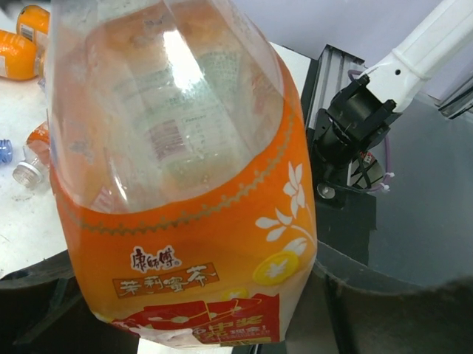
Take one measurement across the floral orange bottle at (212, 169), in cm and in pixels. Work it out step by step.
True span: about 5.8 cm
Endpoints: (51, 178), (309, 165)
Span in pixels = sqrt((309 - 51)^2 + (178 - 165)^2) = 258 px
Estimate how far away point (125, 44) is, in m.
0.071
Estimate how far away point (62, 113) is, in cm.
7.0
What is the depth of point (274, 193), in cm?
6.5
